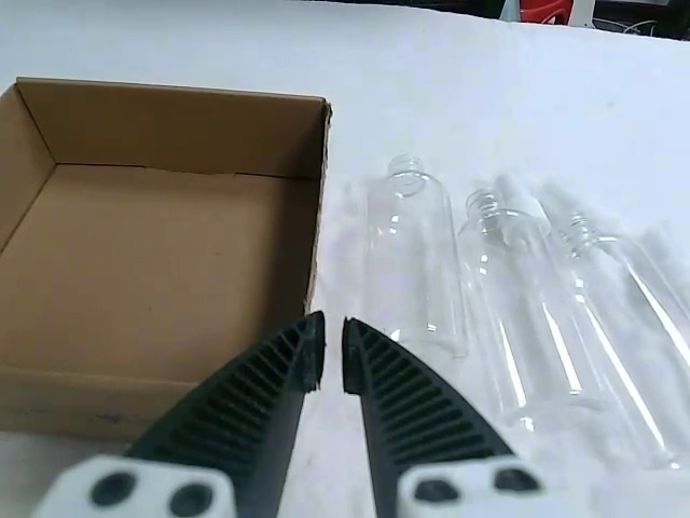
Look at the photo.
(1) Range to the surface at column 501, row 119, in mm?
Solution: 312mm
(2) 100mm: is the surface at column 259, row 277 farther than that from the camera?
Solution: yes
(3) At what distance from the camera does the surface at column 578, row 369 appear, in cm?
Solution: 21.0cm
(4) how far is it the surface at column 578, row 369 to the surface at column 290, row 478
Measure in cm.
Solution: 12.8cm
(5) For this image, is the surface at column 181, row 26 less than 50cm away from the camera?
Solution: yes
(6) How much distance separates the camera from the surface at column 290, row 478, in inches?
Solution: 7.2in
